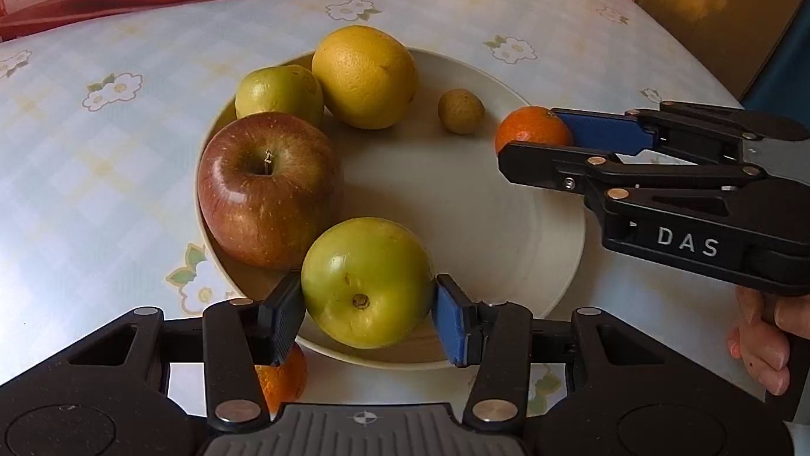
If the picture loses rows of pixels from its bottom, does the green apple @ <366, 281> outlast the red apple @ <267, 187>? no
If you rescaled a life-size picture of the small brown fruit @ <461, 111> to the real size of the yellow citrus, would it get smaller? no
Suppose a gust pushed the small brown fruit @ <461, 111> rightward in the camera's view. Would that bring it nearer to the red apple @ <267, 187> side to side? no
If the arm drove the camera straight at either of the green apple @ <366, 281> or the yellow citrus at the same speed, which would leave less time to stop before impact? the green apple
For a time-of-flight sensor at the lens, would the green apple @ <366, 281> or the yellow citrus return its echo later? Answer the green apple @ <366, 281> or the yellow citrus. the yellow citrus
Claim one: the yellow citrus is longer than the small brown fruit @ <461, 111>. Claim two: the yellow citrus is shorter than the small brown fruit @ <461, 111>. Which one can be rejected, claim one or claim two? claim two
